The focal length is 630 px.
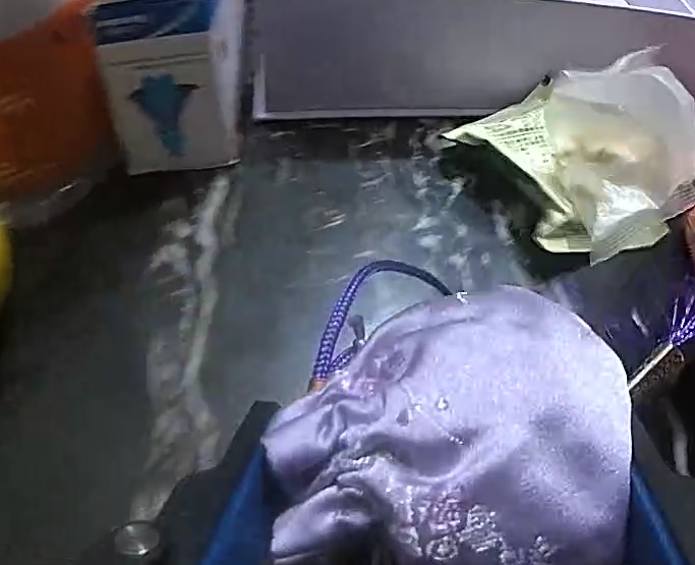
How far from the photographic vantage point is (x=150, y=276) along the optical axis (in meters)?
0.197

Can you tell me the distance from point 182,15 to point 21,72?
54mm

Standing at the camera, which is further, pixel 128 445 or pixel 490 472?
pixel 128 445

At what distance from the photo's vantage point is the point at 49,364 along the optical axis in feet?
0.577

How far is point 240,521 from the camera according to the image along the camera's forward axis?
3.44 inches

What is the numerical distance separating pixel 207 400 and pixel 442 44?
0.502ft

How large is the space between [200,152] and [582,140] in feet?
0.443

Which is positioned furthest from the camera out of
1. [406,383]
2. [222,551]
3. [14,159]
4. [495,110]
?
[495,110]

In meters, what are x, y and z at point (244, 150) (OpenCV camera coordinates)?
(-0.040, -0.050, 0.234)

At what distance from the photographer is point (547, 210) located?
0.201 meters

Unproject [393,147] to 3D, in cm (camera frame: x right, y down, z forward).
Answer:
(1.7, -5.3, 23.9)

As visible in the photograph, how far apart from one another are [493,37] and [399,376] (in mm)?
169

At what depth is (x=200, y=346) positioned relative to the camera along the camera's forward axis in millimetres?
183

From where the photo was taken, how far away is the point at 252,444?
0.102m

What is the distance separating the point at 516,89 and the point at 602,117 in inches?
2.38

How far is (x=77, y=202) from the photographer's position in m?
0.215

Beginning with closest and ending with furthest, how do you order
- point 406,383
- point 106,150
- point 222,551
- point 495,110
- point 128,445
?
point 222,551 → point 406,383 → point 128,445 → point 106,150 → point 495,110

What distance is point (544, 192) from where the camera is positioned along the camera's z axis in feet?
0.652

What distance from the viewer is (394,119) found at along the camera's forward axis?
0.249 meters

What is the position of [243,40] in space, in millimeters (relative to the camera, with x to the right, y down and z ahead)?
(-49, -107, 263)

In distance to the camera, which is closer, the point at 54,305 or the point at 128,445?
the point at 128,445

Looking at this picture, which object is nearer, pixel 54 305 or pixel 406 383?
pixel 406 383

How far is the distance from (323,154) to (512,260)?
8.3cm
